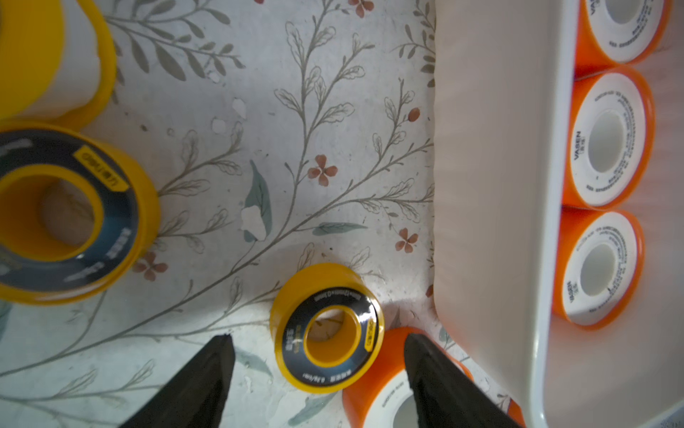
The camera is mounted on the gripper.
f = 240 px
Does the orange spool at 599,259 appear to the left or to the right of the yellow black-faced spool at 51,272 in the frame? right
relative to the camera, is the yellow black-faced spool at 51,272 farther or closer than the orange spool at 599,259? closer
